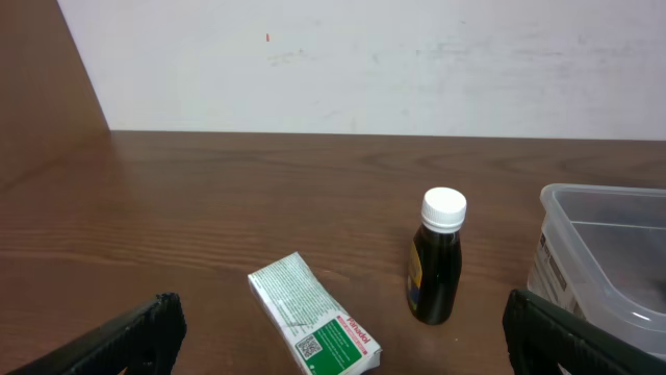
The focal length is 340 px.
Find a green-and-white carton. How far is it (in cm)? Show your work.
Pixel: (334, 349)
Edge pixels: (284, 338), (339, 304)
Size in the image = sqrt((339 - 284)^2 + (338 - 304)^2) = 65 px
Physical size: about 4.6 cm
Depth = focal length * physical size / size in the image = 340 * 4.6 / 65 = 24.1 cm
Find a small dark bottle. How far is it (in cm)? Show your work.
Pixel: (435, 256)
Edge pixels: (410, 252), (461, 259)
Size in the image = sqrt((461 - 410)^2 + (259 - 252)^2) = 51 px
Physical size: about 3.7 cm
Depth = focal length * physical size / size in the image = 340 * 3.7 / 51 = 24.7 cm
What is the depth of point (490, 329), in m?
0.270
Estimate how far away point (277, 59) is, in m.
0.555
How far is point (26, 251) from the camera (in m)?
0.371
